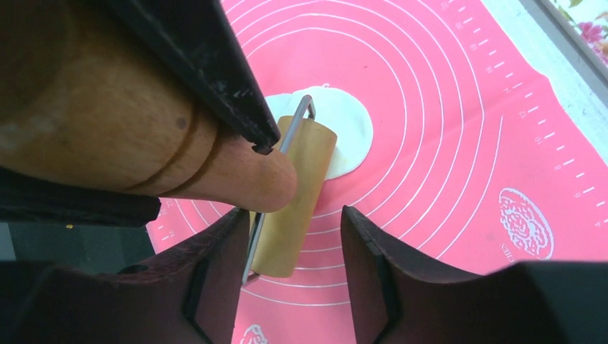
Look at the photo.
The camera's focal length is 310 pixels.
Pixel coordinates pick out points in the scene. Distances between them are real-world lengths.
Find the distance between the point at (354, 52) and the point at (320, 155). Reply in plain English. distance from the point at (354, 52) to the point at (320, 155) is roughly 0.101 metres
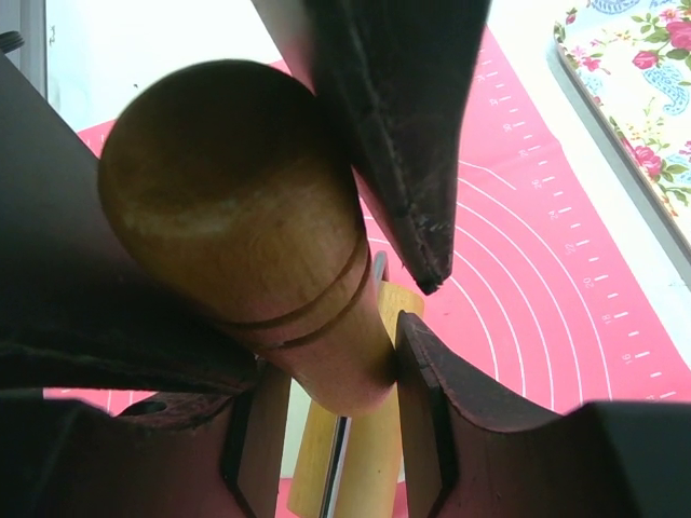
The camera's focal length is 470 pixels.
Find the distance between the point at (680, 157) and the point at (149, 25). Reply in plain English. distance from the point at (680, 157) to the point at (149, 25) is roughly 0.353 metres
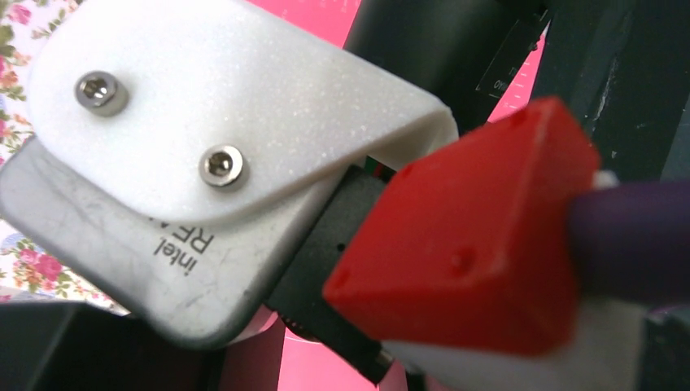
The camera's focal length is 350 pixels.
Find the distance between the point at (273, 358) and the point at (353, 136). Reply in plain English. distance from the point at (273, 358) to the point at (353, 136) is roughly 0.088 metres
